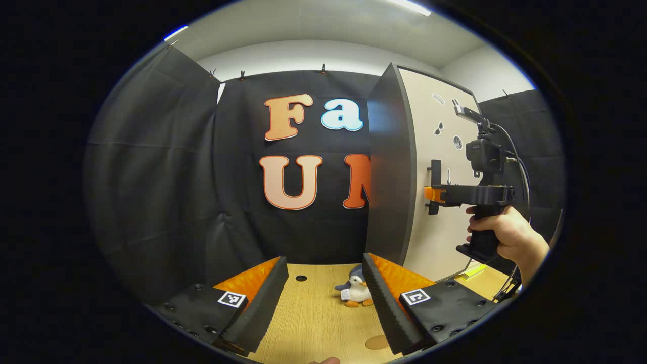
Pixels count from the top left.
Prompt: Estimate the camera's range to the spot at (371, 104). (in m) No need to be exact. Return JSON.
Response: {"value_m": 0.61}

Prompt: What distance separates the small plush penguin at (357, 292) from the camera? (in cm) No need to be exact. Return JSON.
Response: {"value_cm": 47}

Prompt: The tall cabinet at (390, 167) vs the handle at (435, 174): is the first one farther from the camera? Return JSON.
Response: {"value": true}

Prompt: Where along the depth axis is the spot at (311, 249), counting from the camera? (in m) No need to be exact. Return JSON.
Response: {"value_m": 0.85}

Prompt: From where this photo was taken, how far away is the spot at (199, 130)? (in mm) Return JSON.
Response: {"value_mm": 607}

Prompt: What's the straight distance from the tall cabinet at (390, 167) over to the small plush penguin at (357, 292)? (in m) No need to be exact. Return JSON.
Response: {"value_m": 0.52}

